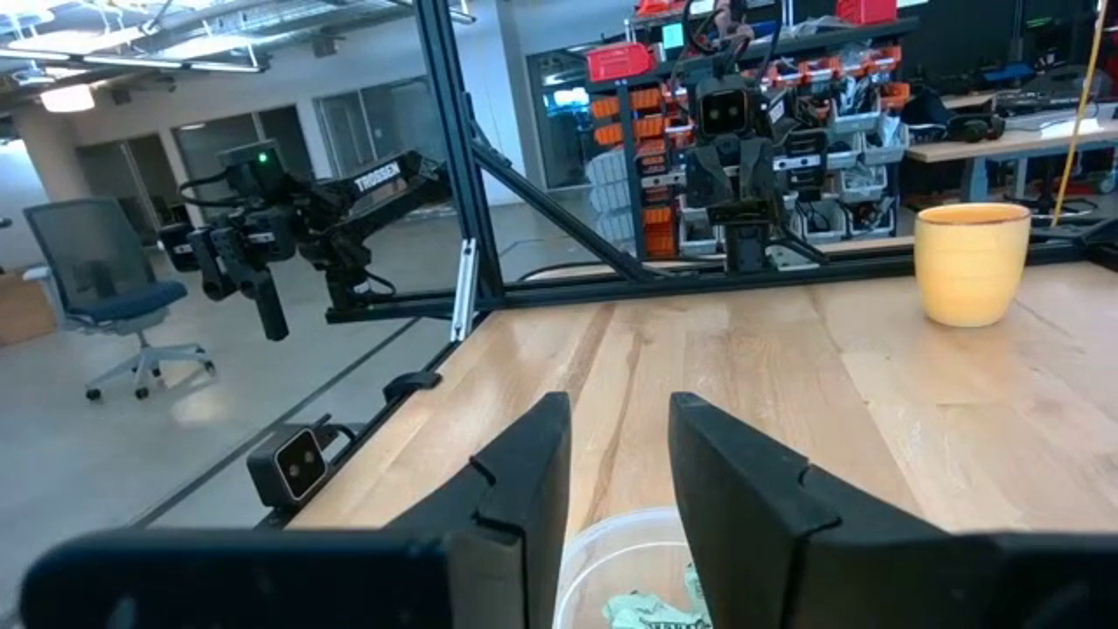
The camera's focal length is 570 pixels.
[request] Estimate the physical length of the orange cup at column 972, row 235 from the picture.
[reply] Approximately 119 millimetres.
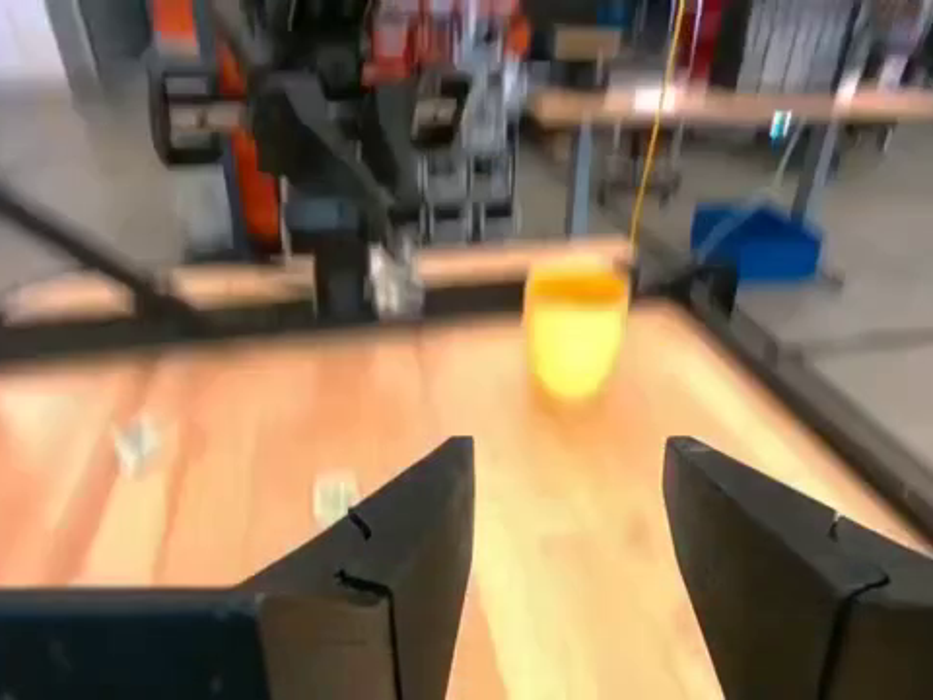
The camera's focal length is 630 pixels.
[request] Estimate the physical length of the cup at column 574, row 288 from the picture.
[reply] Approximately 120 millimetres.
